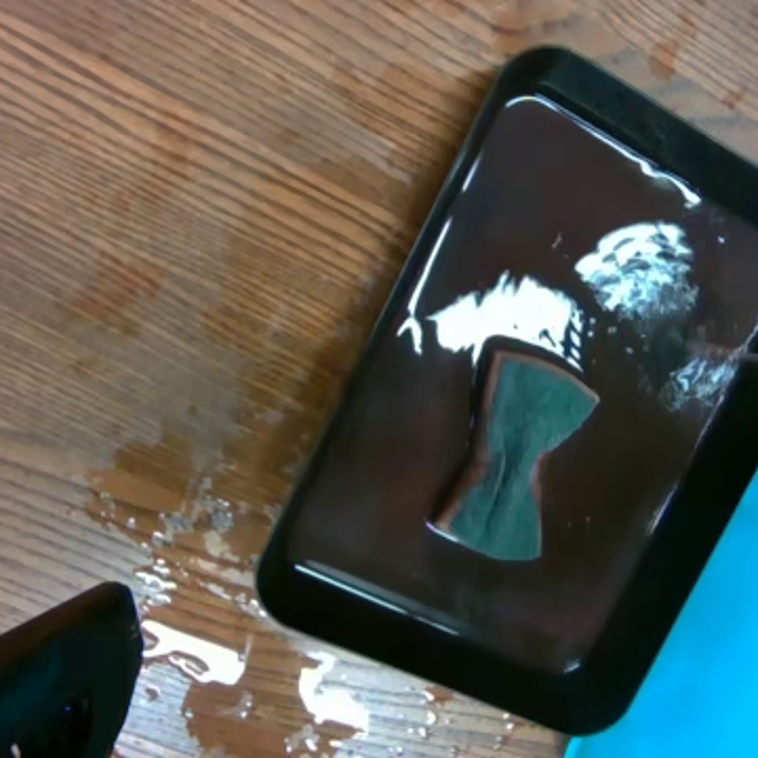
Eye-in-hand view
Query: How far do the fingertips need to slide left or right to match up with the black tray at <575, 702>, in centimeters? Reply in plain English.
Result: The side-to-side move that centers the gripper on the black tray at <575, 702> is 5.2 cm right.
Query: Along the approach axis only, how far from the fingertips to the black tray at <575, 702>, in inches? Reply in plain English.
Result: For the fingertips to be even with the black tray at <575, 702>, the arm must advance 6.5 in.
